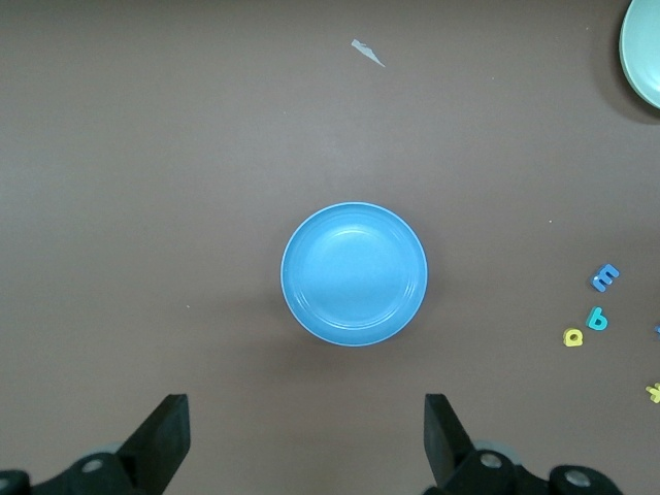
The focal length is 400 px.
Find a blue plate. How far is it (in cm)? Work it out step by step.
Position in the image: (354, 262)
Edges: (302, 223), (405, 325)
Apparent size = sqrt((405 - 302)**2 + (325 - 223)**2) = 145 px
Real size ~ 19.7 cm
Distance = focal length * real size / apparent size = 400 * 19.7 / 145 = 54.3 cm
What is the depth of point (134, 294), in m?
0.568
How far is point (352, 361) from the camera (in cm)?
57.9
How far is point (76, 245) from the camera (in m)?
0.560
